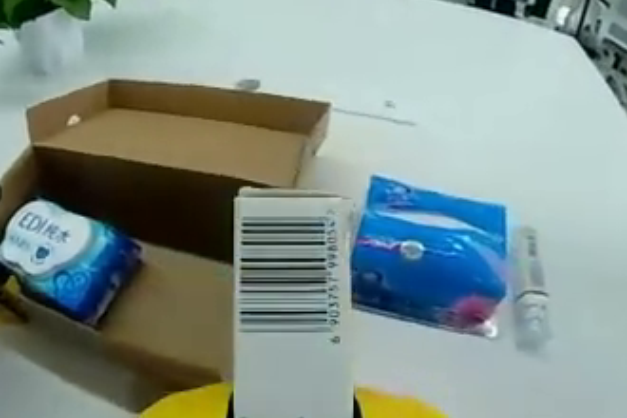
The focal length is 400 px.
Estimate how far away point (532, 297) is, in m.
0.293
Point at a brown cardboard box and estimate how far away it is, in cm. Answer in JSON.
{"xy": [147, 158], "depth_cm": 34.1}
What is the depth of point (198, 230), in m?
0.363
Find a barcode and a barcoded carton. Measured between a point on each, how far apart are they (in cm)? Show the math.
Barcode: at (285, 253), depth ≈ 9.8 cm
Barcoded carton: at (295, 405), depth ≈ 8.7 cm
Offset across the image ≈ 3.6 cm
Depth offset = 9.8 − 8.7 = 1.1 cm
Distance = √(offset across the image² + depth offset²) = √(3.6² + 1.1²) = 3.8 cm
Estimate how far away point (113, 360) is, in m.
0.291
